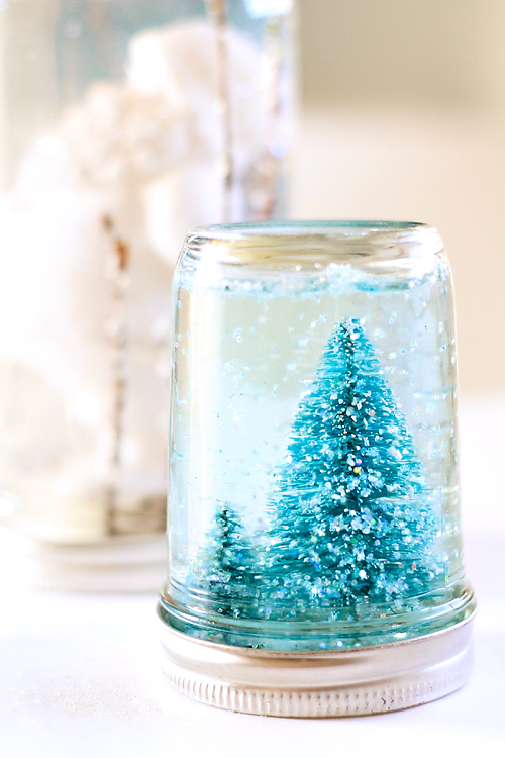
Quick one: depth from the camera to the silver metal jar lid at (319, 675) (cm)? 32.1 centimeters
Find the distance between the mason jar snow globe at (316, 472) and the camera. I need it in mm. 325 millimeters
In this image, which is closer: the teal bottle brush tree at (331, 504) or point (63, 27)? The teal bottle brush tree at (331, 504)
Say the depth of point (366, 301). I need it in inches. 13.0 inches
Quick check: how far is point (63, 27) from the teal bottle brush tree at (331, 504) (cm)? 18.7 centimeters
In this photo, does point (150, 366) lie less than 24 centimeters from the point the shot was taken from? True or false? False
